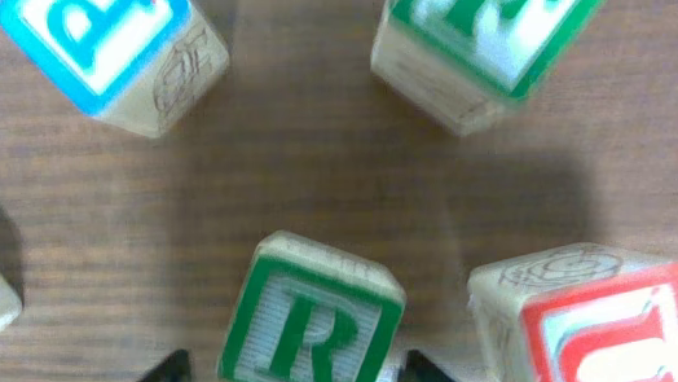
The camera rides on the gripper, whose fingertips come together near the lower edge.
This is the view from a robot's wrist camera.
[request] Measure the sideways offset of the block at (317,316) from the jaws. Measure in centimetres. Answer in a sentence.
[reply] Compared with the fingertips, the block at (317,316) sits off to the side by 0.6 cm right.
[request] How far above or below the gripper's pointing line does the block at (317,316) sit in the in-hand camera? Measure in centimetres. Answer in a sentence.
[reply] The vertical component of the block at (317,316)'s offset from the gripper axis, in the wrist image, is 2.0 cm up.
